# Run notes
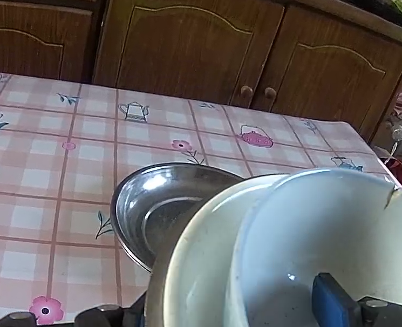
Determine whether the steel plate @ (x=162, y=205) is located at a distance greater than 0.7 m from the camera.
No
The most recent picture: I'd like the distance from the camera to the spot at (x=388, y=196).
0.134 m
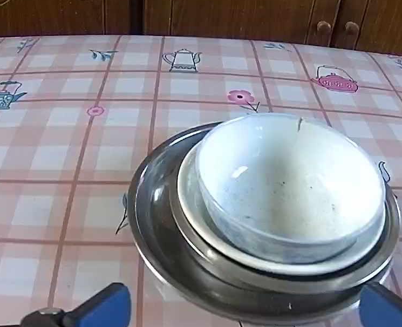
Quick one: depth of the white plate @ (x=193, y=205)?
0.229 m
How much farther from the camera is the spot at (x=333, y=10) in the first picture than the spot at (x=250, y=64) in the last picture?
0.257 m
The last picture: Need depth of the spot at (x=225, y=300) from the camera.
0.210 m
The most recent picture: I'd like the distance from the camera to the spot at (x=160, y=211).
0.267 m
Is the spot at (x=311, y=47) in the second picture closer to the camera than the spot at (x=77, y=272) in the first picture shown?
No
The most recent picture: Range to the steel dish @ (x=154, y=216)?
0.261 m
